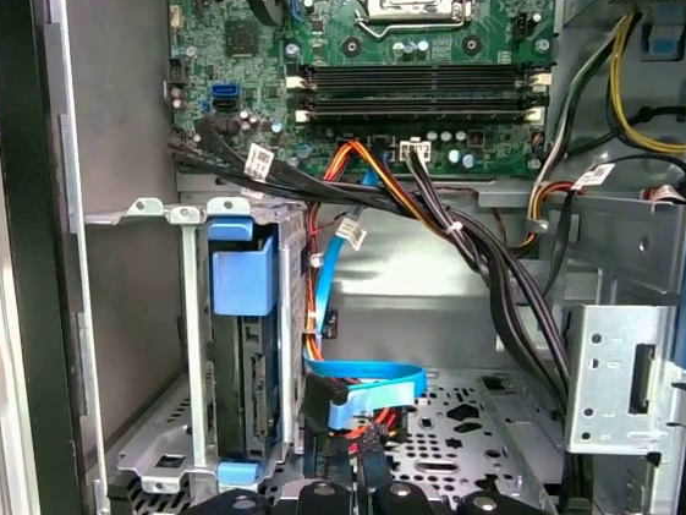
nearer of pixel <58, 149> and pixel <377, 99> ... Pixel <58, 149>
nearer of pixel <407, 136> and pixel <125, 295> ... Pixel <125, 295>
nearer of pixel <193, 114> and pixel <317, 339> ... Pixel <317, 339>
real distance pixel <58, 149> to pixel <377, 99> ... 19.3 cm
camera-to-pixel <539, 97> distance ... 29.6 cm
